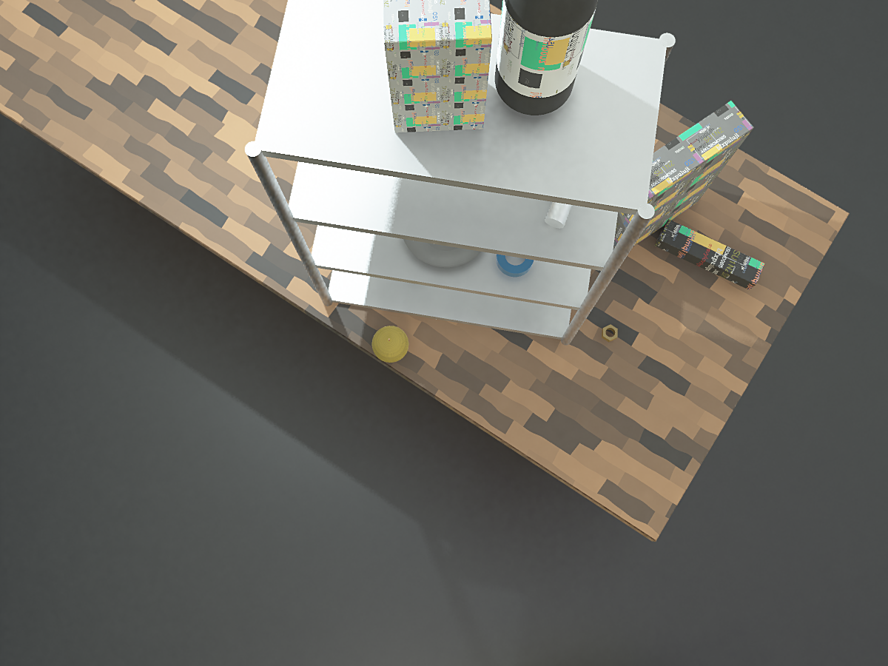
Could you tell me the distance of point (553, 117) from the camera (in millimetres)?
966

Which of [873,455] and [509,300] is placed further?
[873,455]

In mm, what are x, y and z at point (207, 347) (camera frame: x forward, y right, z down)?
(2206, -595, 36)

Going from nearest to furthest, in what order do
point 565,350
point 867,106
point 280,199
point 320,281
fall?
1. point 280,199
2. point 320,281
3. point 565,350
4. point 867,106

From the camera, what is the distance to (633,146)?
958 mm

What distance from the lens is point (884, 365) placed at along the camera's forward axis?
2196 mm

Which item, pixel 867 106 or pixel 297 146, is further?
pixel 867 106

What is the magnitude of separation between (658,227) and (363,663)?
1.20 m

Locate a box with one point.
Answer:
(710, 254)

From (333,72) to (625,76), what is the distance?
326 mm

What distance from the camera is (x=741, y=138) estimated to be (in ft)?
4.36

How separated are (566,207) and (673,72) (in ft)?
4.71

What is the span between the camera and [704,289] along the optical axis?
5.185 feet

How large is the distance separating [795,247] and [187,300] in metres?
1.44

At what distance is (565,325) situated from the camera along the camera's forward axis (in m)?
1.55

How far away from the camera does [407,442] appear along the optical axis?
2.15 metres

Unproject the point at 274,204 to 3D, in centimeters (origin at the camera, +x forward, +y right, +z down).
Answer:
(109.4, -21.1, -16.0)

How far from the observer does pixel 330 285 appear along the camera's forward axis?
1.57m
